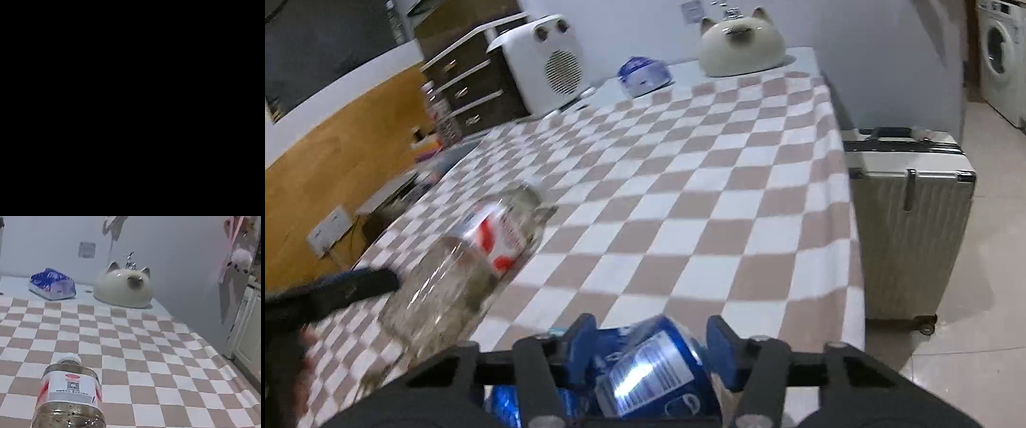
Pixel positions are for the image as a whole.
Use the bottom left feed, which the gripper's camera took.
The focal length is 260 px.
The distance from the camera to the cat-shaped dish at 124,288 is 725 mm.
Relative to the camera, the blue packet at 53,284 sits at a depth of 654 mm.
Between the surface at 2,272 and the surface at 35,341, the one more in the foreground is the surface at 35,341.
